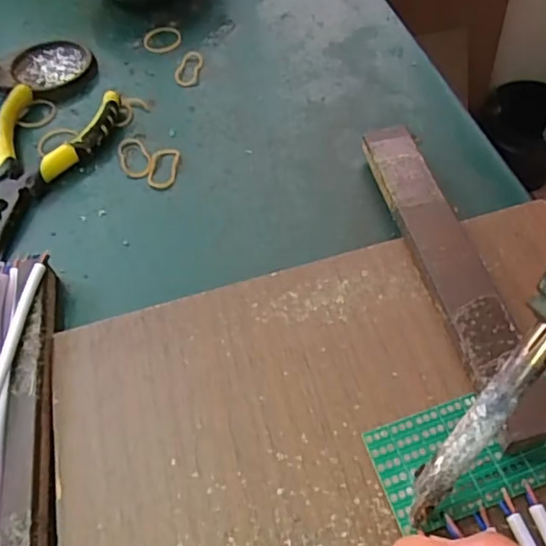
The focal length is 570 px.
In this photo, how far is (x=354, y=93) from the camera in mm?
417

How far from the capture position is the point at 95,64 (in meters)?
0.46

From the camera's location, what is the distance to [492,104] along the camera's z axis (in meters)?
1.10

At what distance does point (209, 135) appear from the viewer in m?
0.41

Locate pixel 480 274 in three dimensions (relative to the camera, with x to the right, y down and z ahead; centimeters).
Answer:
(11.2, 0.0, 30.1)

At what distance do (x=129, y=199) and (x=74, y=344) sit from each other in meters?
0.11

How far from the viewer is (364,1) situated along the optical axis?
1.525 ft

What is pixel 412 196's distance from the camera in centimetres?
33.3

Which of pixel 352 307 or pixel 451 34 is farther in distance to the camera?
pixel 451 34

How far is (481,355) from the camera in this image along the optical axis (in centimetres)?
27.4

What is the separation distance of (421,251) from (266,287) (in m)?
0.09

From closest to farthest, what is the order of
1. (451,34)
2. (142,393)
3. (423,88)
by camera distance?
(142,393)
(423,88)
(451,34)

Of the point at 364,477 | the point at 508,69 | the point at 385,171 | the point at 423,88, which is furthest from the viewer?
the point at 508,69

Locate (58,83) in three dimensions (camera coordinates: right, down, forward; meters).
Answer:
(-0.164, -0.148, 0.445)

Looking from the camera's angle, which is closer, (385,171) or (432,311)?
(432,311)

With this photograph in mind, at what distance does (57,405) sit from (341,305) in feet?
0.51

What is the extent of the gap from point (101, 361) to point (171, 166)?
0.15 metres

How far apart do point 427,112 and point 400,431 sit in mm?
234

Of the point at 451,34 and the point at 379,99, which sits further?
the point at 451,34

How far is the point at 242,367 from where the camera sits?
302mm

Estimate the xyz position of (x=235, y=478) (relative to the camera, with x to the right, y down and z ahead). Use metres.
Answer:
(-0.016, 0.095, 0.273)

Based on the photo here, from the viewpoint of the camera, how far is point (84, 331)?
324 millimetres

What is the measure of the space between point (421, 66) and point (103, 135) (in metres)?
0.24
